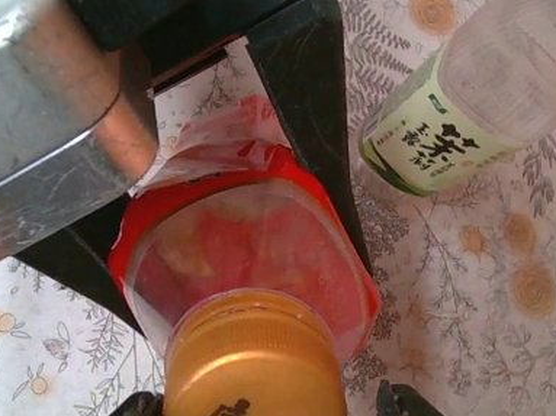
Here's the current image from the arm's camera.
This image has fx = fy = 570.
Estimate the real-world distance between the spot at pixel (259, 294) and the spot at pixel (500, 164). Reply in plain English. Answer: Taking depth into account, the spot at pixel (259, 294) and the spot at pixel (500, 164) are 35.4 centimetres apart.
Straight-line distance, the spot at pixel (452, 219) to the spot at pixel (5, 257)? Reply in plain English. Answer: A straight line from the spot at pixel (452, 219) to the spot at pixel (5, 257) would be 35.0 centimetres long.
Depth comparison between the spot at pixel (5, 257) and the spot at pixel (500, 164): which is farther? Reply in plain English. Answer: Of the spot at pixel (5, 257) and the spot at pixel (500, 164), the camera is farther from the spot at pixel (500, 164).
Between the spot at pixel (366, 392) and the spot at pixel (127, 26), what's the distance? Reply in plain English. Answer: Straight-line distance, the spot at pixel (366, 392) to the spot at pixel (127, 26): 30.8 centimetres.
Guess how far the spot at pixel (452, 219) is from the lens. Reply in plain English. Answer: In this image, the depth of the spot at pixel (452, 219) is roughly 38.5 centimetres.
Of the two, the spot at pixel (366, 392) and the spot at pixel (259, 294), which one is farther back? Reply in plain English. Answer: Between the spot at pixel (366, 392) and the spot at pixel (259, 294), the object deeper in the scene is the spot at pixel (366, 392).
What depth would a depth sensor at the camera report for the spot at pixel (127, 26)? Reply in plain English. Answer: Looking through the camera, the spot at pixel (127, 26) is about 6.6 centimetres away.
